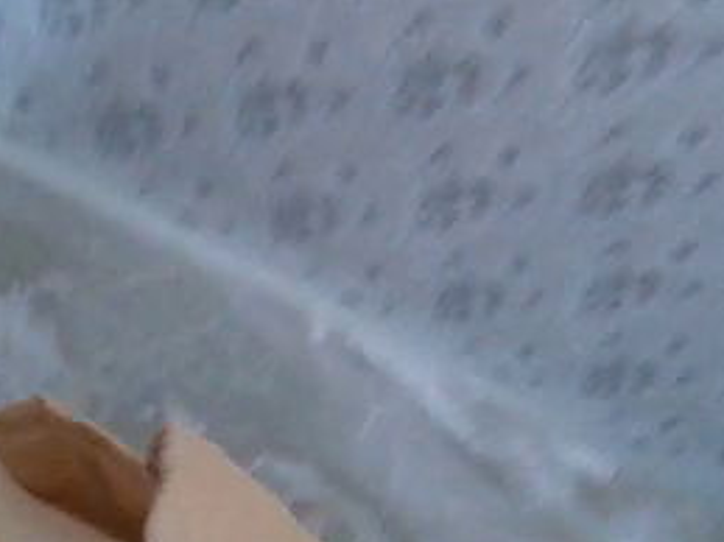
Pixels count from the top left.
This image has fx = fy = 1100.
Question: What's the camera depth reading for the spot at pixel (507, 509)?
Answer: Around 66.6 centimetres

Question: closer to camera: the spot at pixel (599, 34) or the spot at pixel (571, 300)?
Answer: The spot at pixel (599, 34)

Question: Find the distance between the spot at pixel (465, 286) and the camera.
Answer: Around 67.1 centimetres

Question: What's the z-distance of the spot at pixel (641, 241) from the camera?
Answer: Around 62.4 centimetres

